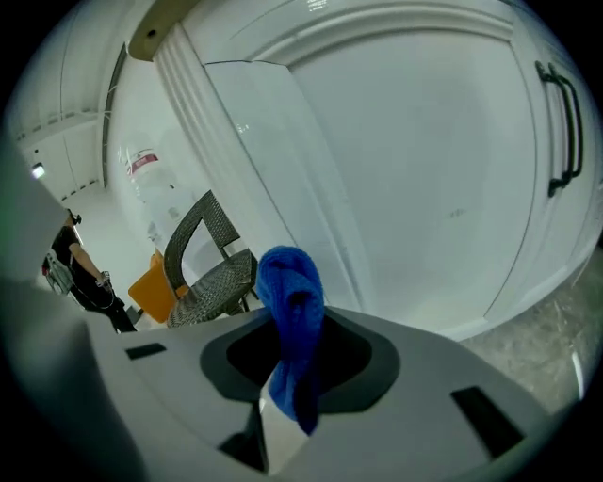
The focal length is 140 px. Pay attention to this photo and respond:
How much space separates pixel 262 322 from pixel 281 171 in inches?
3.91

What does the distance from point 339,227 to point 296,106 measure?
0.091 metres

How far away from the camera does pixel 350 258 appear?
12.7cm

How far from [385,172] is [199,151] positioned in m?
0.149

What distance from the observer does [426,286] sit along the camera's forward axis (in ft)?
0.410

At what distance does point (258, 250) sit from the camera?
0.147 m

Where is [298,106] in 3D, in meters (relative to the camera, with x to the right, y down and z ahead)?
(-0.003, -0.083, 0.069)

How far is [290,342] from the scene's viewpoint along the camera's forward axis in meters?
0.081

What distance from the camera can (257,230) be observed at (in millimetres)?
131

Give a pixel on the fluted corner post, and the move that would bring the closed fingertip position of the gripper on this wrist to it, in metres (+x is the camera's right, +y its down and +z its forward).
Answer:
[218, 121], offset (-0.057, -0.142, -0.026)

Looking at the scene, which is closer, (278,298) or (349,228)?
(278,298)

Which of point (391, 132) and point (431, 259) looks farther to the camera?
point (431, 259)

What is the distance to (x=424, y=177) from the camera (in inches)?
2.94

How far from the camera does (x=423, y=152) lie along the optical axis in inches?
2.63

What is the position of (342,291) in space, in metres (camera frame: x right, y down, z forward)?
(0.046, 0.060, 0.155)

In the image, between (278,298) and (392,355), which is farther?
(278,298)

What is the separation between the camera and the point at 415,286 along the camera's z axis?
0.422ft

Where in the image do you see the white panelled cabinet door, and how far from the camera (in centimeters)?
(424, 170), 7.2 centimeters

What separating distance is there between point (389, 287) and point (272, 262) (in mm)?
130
